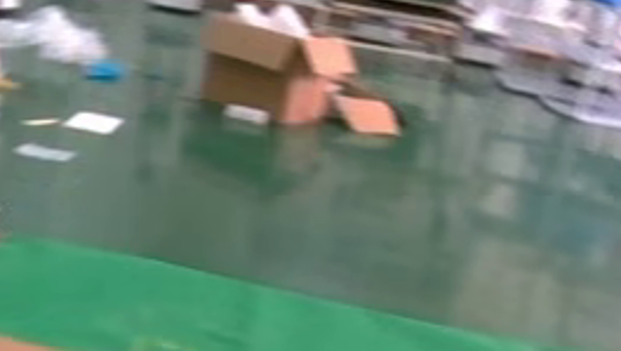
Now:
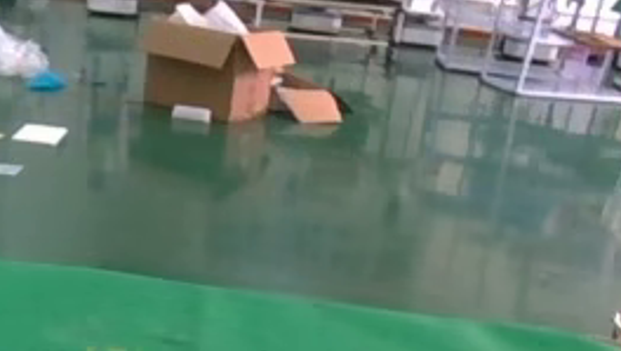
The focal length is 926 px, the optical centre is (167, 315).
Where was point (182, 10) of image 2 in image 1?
[244, 10]
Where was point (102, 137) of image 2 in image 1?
[154, 131]
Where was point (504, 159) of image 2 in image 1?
[559, 184]
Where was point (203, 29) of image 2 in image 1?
[264, 30]
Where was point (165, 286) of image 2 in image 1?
[219, 282]
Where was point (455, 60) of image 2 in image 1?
[516, 81]
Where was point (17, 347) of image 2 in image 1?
[67, 331]
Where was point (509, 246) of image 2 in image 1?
[557, 273]
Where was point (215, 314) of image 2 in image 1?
[267, 315]
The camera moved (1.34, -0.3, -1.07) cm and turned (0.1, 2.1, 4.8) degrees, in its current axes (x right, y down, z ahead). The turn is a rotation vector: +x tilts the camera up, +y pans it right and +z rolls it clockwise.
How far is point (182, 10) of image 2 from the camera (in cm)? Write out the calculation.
Match in image 1: (244, 10)
Lens distortion: small
Corrected for the turn = (244, 10) rotated by (-0.1, -2.1, -4.8) degrees = (184, 8)
Disparity in x = 184 - 182 = 2 px, too small to triangulate
Depth ~ 425.2 cm
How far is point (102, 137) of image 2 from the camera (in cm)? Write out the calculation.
Match in image 1: (154, 131)
Lens distortion: small
Corrected for the turn = (154, 131) rotated by (-0.1, -2.1, -4.8) degrees = (105, 136)
Disparity in x = 105 - 102 = 3 px, too small to triangulate
Depth ~ 377.3 cm
